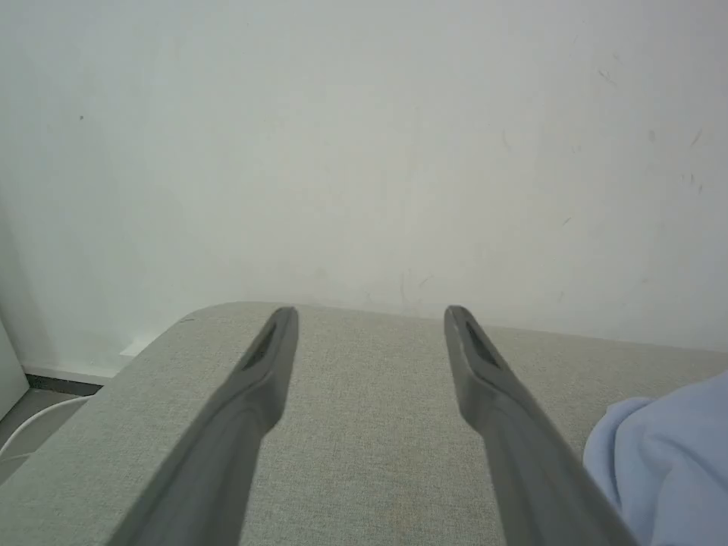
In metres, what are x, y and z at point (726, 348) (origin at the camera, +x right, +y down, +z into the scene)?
(0.632, 0.133, 0.601)

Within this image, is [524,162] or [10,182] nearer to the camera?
[524,162]

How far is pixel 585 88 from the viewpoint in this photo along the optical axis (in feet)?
1.543

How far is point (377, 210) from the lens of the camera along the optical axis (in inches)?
23.07

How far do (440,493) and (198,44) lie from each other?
0.612 metres

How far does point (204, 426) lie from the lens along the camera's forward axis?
0.069 meters

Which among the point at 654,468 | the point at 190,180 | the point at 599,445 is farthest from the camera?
the point at 190,180

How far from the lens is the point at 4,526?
0.241m

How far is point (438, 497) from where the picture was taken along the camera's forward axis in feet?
0.811

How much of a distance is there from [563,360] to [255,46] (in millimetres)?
563

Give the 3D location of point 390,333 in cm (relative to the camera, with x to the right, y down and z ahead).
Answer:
(3.1, 7.2, 44.4)

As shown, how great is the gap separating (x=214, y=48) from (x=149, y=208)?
0.925 ft

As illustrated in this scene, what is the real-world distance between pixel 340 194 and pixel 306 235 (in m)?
0.092

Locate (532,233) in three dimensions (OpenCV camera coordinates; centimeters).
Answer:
(26.1, -6.0, 56.6)

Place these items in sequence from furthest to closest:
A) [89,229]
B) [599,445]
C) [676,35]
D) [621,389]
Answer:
[89,229] > [676,35] > [621,389] > [599,445]

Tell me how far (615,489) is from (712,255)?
0.506 metres

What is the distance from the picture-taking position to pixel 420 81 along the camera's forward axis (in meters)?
0.500

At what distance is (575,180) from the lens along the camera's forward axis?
0.522 meters

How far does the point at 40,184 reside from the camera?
0.649 metres

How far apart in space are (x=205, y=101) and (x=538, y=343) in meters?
0.568

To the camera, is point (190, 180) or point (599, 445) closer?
point (599, 445)

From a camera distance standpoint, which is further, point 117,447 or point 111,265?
point 111,265

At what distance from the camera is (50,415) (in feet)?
2.699
